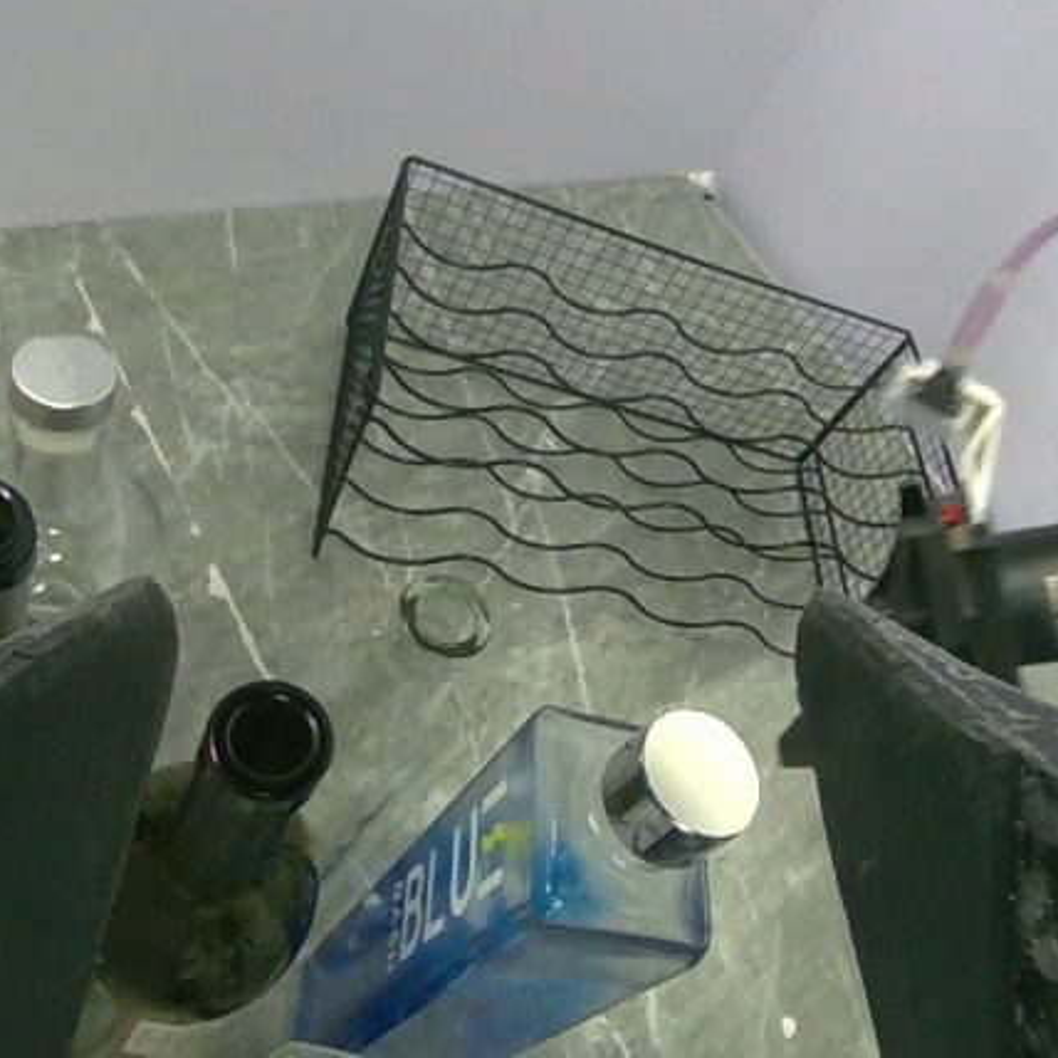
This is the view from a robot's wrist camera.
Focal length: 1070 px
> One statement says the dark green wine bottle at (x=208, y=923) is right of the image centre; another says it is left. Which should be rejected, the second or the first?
The first.
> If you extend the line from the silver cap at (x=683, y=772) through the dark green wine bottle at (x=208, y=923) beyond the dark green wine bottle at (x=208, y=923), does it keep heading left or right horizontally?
Left.
